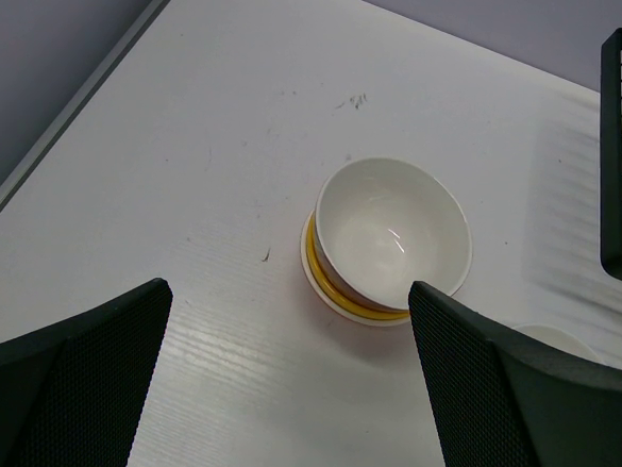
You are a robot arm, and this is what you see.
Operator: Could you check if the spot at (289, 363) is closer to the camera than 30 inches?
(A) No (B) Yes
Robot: B
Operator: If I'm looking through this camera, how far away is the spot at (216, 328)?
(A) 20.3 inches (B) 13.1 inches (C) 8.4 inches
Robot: B
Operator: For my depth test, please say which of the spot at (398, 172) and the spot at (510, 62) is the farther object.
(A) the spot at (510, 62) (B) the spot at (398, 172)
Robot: A
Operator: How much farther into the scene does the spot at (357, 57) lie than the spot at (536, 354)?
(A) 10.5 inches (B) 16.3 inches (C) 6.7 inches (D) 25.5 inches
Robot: B
